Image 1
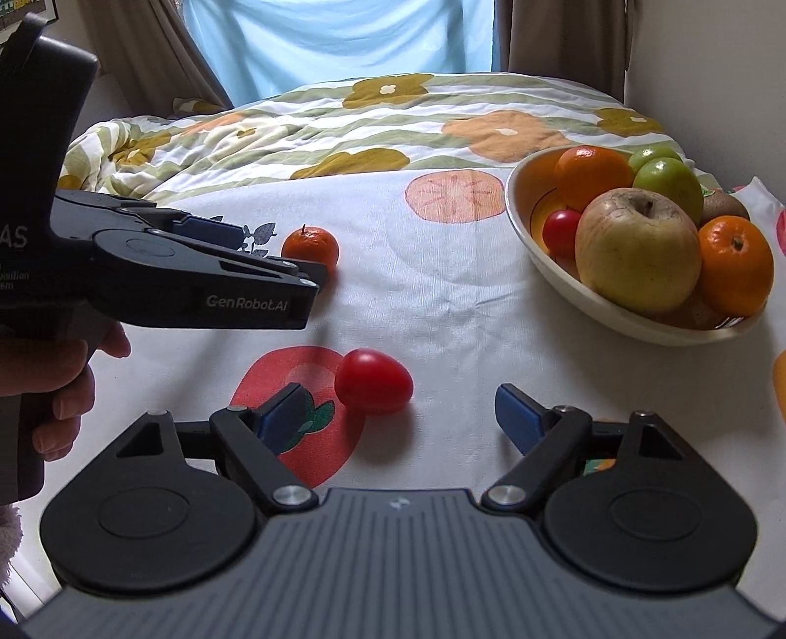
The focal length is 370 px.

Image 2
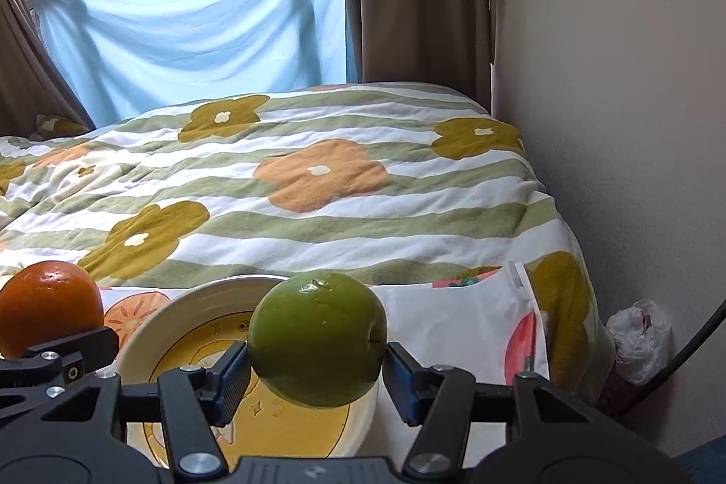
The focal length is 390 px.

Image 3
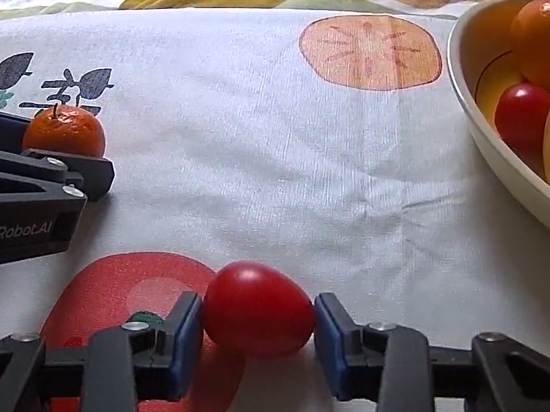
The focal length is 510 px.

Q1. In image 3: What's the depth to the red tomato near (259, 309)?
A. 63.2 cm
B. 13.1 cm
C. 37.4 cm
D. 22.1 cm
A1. B.

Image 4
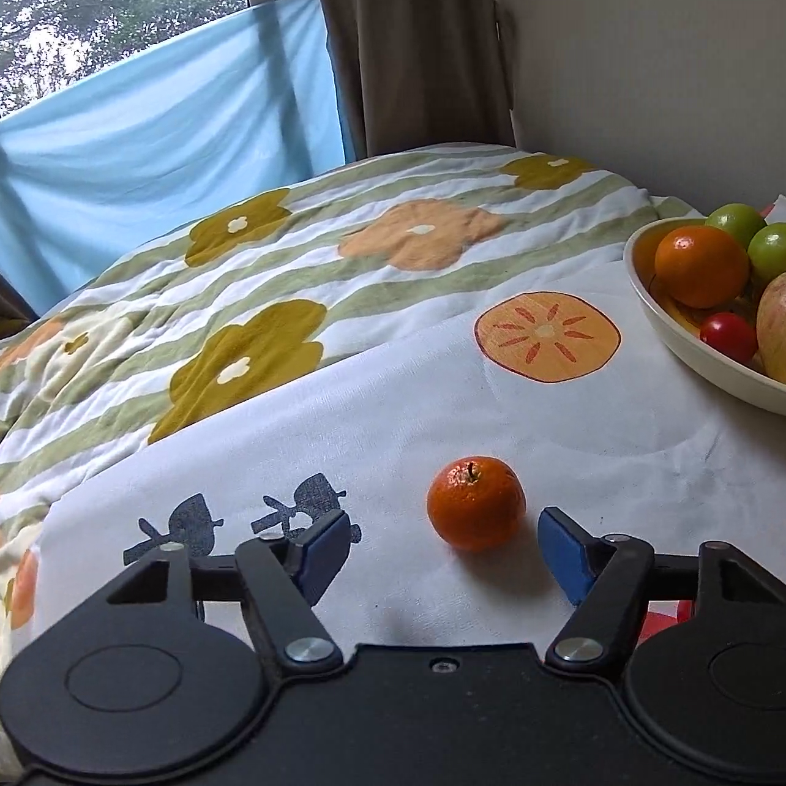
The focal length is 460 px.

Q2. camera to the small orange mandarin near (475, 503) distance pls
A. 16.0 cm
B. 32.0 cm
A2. A.

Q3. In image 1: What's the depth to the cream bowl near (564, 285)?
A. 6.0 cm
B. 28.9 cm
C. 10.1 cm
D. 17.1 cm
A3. D.

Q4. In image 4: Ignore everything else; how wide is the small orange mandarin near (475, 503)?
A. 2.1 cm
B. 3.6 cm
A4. B.

